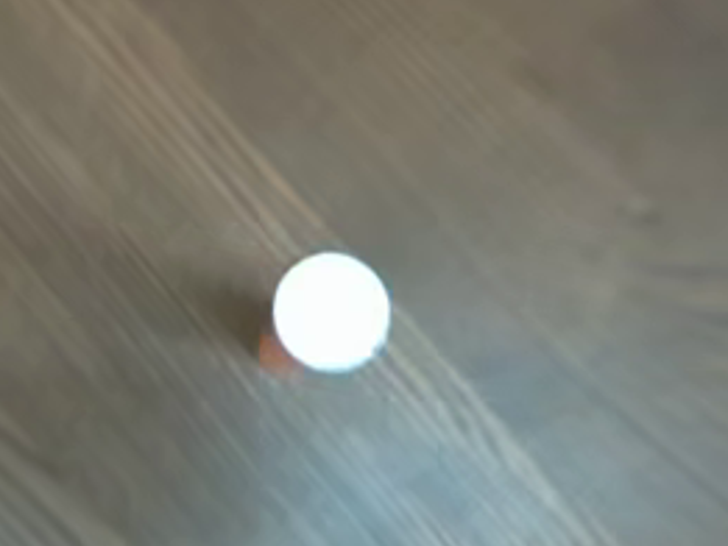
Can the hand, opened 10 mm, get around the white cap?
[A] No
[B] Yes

A

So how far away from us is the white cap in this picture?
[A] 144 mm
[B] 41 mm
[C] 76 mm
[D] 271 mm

D

